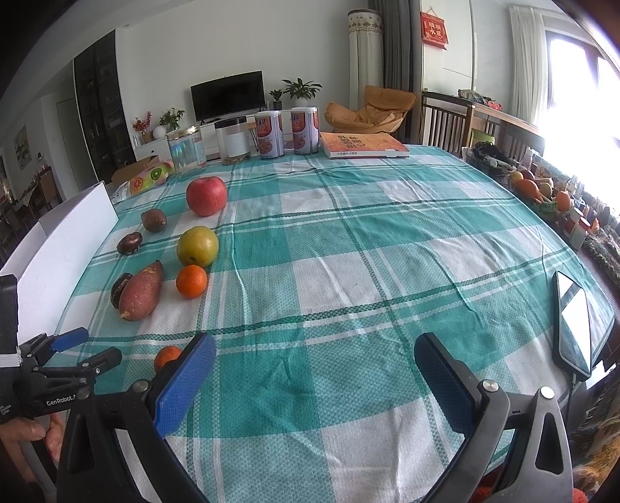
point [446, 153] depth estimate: 22.9 in
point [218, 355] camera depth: 7.1 in
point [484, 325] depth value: 7.2 in
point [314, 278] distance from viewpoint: 9.5 in
